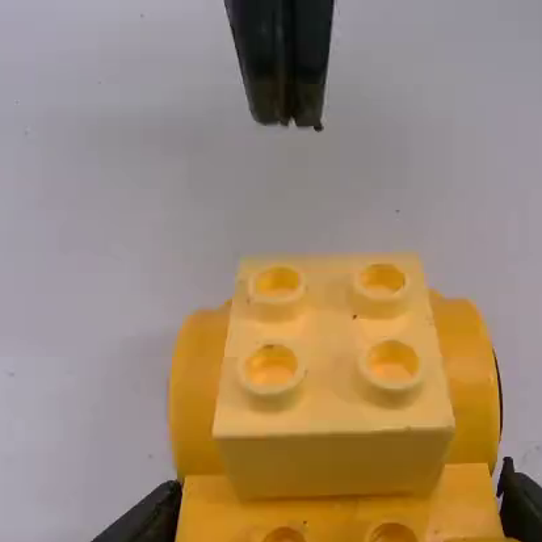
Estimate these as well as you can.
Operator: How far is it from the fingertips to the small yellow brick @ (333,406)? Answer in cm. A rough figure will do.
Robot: 4
